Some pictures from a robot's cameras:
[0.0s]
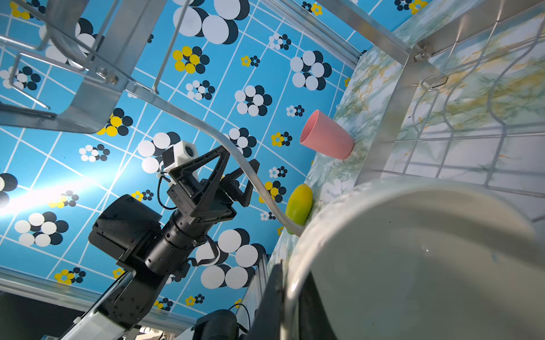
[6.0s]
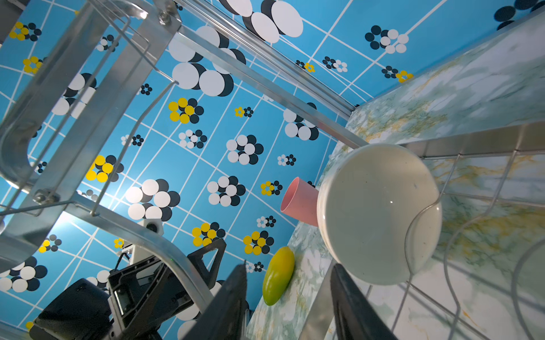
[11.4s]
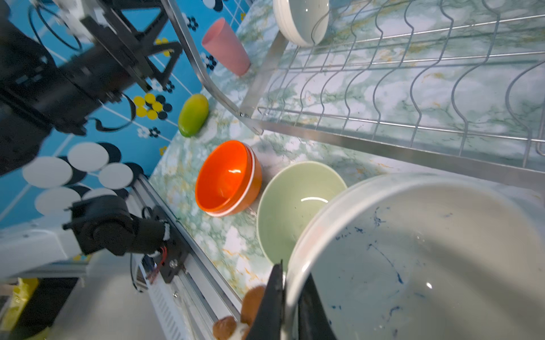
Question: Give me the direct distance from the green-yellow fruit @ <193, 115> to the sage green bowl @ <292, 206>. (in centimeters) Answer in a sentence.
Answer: The actual distance between the green-yellow fruit @ <193, 115> and the sage green bowl @ <292, 206> is close to 38.7 centimeters.

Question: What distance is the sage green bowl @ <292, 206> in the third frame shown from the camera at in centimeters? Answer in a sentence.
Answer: The distance from the camera to the sage green bowl @ <292, 206> in the third frame shown is 26.3 centimeters.

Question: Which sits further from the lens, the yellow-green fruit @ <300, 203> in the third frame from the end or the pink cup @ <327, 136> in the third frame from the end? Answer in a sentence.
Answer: Comparing how far the pink cup @ <327, 136> in the third frame from the end and the yellow-green fruit @ <300, 203> in the third frame from the end are from the camera, the farther is the yellow-green fruit.

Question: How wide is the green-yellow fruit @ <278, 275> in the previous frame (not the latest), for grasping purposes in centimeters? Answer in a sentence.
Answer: A gripper closing on the green-yellow fruit @ <278, 275> in the previous frame (not the latest) needs an opening of about 5.7 centimeters.

